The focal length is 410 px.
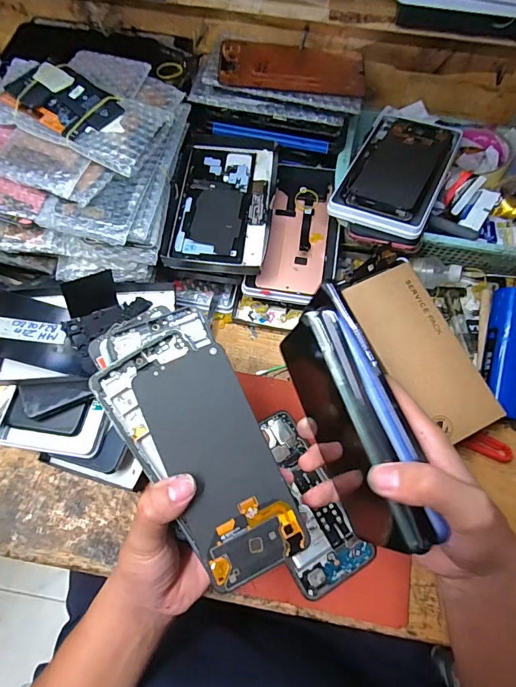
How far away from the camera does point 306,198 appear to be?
0.48m

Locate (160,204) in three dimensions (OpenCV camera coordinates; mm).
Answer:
(-98, -141, 410)

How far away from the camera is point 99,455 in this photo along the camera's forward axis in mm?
385

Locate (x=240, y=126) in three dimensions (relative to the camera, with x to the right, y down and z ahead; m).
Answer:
(-0.021, -0.252, 0.471)

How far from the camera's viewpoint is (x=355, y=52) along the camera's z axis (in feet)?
1.49

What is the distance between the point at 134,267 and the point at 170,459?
0.730ft

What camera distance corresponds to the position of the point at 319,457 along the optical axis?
12.23 inches

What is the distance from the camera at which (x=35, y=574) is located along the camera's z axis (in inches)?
38.16

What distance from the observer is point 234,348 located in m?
0.46

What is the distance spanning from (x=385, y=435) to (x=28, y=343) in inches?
13.23

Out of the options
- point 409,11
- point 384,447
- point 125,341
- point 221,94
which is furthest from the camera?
point 221,94

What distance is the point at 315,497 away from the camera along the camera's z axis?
0.30m

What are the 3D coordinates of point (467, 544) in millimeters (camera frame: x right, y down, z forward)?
(120, 116, 233)

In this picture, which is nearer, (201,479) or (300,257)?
(201,479)

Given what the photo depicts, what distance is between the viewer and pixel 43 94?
0.37 m

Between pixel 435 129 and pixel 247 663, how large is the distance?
584 millimetres

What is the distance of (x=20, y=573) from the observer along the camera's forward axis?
96.2 centimetres

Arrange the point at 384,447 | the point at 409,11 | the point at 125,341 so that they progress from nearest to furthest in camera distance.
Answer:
1. the point at 384,447
2. the point at 125,341
3. the point at 409,11

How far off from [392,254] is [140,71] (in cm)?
31.6

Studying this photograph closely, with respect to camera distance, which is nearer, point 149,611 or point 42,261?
point 149,611

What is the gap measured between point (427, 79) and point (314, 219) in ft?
0.68

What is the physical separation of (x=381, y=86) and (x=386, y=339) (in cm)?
31.8

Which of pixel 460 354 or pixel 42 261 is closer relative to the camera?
pixel 460 354
